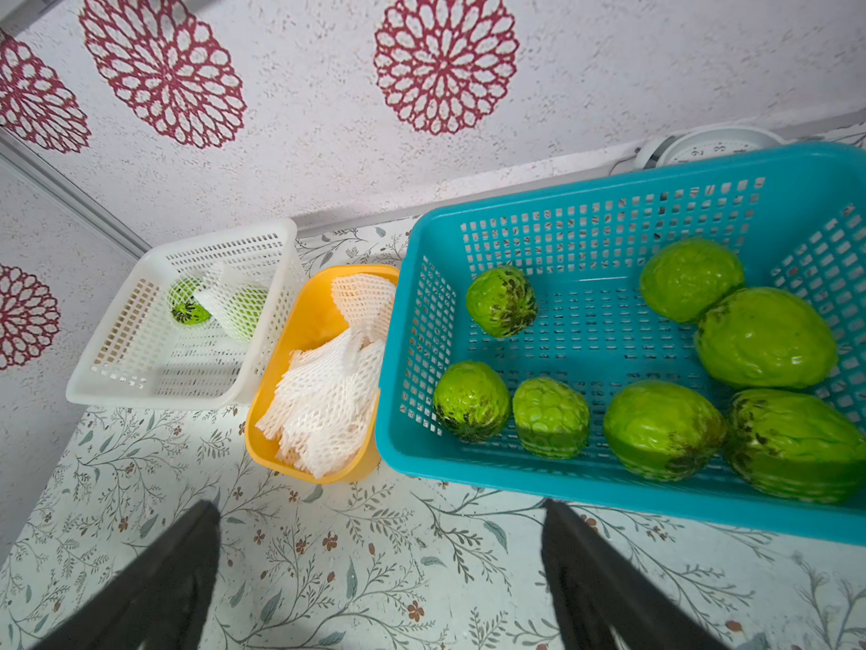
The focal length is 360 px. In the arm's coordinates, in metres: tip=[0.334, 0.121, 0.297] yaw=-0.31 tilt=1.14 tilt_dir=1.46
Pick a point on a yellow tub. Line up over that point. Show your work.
Yellow tub: at (316, 314)
Spot straight below the gripper: (519, 580)
Error right in the image ≈ -0.208 m
Error up in the image ≈ 0.291 m
Image right, in the arm's axes = (cos(yaw), sin(yaw)) = (cos(-0.31), sin(-0.31)) = (0.952, -0.305)
Image up, in the arm's axes = (-sin(yaw), cos(yaw)) = (0.305, 0.952)
Move = error right * image right + error up * image up = -0.208 * (0.952, -0.305) + 0.291 * (0.305, 0.952) = (-0.109, 0.340) m
Target = tip + move = (0.334, 0.121) + (-0.109, 0.340) = (0.225, 0.461) m
Distance to move = sqrt((-0.109)^2 + 0.340^2) = 0.357 m
Lined up before moving (within 0.02 m)? 0.357 >= 0.02, so no
